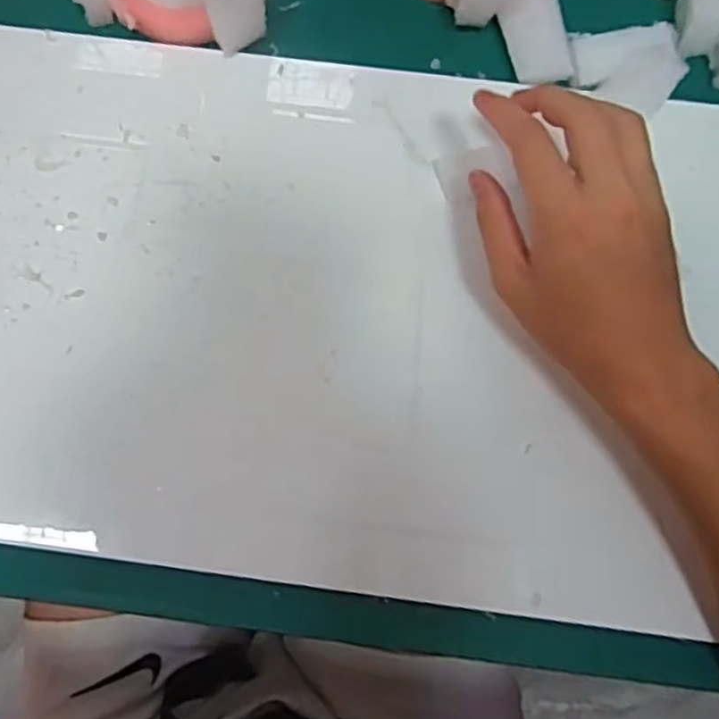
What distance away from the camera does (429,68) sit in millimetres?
446

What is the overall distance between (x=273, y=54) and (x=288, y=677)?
427 millimetres

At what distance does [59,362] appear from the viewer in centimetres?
38.4

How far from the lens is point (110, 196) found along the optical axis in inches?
15.56

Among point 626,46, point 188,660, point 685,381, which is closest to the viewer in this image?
point 685,381

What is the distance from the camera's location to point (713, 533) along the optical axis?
366 millimetres

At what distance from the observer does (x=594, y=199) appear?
0.326 meters

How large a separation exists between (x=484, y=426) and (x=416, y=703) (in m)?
0.212

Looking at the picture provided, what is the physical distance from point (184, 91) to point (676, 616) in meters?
0.389

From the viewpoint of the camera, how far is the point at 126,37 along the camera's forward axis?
40.9 centimetres

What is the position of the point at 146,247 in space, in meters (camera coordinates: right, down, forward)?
(-0.123, -0.065, 0.397)

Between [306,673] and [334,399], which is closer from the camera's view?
[334,399]

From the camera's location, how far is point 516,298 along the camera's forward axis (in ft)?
1.190

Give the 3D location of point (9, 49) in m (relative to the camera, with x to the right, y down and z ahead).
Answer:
(-0.218, -0.192, 0.397)

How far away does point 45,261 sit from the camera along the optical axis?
15.25 inches

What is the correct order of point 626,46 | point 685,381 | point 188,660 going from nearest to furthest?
point 685,381, point 626,46, point 188,660

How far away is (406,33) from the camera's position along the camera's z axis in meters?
0.446

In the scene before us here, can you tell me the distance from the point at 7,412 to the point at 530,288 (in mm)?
280

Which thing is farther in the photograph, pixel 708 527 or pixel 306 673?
pixel 306 673

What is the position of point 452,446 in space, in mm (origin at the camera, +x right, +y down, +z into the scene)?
(47, 43, 411)

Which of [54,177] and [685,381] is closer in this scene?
[685,381]

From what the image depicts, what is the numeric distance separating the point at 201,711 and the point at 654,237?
0.400 metres

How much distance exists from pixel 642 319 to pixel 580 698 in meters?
1.003
